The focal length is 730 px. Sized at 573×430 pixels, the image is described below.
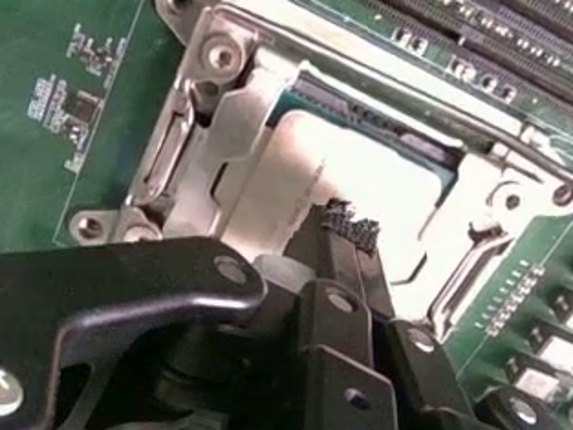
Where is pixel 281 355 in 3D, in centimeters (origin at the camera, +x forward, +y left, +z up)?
(11.2, 0.1, -2.2)

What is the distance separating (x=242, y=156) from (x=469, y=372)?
0.275 feet

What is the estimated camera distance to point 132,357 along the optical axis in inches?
4.18

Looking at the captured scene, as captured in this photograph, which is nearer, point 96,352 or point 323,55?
point 96,352

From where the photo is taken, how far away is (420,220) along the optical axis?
16.1 cm

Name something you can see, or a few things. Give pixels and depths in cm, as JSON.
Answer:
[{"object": "cpu", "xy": [370, 169], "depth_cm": 15.5}]

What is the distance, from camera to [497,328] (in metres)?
0.181

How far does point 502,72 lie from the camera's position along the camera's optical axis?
0.152m

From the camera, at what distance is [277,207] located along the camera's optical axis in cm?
16.0

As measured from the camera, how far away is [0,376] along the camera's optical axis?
0.071 m

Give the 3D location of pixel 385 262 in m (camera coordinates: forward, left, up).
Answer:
(0.166, -0.023, -0.011)

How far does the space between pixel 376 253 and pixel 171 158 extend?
0.049 m

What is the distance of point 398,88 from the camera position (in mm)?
155

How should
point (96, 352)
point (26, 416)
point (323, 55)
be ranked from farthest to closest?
point (323, 55)
point (96, 352)
point (26, 416)

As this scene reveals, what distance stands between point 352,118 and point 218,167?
0.030 metres

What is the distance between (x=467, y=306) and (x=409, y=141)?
1.82 inches

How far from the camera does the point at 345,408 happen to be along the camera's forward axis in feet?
0.288

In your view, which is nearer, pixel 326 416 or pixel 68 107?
pixel 326 416
